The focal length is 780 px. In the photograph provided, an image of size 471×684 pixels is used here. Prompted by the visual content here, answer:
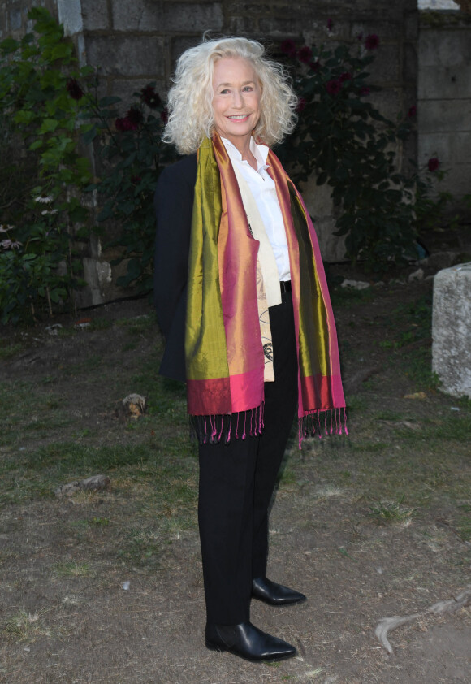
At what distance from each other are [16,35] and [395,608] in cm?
687

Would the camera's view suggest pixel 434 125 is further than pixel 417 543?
Yes

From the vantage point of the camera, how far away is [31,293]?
6.48 m

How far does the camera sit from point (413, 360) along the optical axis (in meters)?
5.30

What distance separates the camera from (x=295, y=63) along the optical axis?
22.6ft

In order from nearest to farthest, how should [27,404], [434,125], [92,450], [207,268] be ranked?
[207,268] < [92,450] < [27,404] < [434,125]

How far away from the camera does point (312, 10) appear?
709 centimetres

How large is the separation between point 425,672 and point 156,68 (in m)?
5.58

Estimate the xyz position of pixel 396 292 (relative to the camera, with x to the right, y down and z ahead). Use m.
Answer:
(1.42, -0.43, 6.87)

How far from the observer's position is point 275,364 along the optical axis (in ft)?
8.05

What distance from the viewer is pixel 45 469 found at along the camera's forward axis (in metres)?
4.04

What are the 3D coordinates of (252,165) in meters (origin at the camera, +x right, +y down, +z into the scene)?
(0.05, -0.56, 2.48)

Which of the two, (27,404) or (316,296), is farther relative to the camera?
(27,404)

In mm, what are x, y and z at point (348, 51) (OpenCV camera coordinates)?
(1023, -2621, 7039)

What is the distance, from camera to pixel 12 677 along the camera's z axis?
2422 mm

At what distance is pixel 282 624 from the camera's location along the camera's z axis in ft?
8.73

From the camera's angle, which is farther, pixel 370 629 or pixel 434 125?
pixel 434 125

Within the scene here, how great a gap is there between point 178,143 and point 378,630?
5.63ft

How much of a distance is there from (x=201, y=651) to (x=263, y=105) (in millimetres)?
1775

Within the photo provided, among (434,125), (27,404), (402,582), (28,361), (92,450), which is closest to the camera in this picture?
(402,582)

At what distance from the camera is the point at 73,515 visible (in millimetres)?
3504

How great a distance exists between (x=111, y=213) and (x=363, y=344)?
7.47ft

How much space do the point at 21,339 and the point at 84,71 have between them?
7.38 feet
